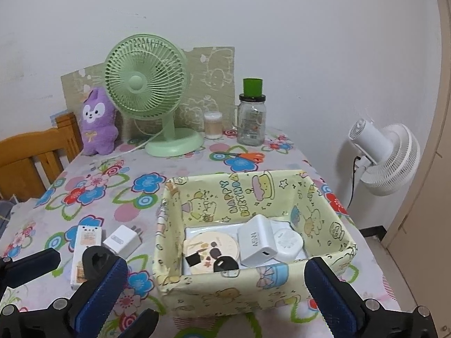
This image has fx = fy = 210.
**Need the closer of the white round case and the swab pot to the camera. Format: JSON**
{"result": "white round case"}

**Estimate the camera's range to the purple plush. Measure in cm. A rough figure will do. Format: JSON**
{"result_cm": 55}

**How wide is the green-lidded jar where the fingers would close on it in cm? A rough figure will do. Format: JSON**
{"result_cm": 8}

